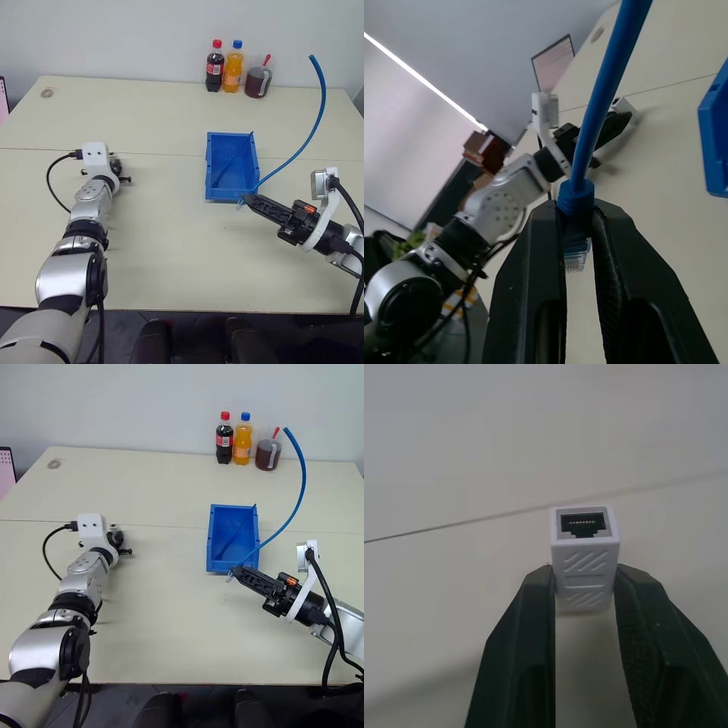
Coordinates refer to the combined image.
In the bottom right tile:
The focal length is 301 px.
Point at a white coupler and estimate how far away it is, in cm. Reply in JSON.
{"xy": [583, 563], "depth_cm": 9.0}
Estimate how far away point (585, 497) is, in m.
0.17
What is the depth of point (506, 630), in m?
0.07
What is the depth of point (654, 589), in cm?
7.5
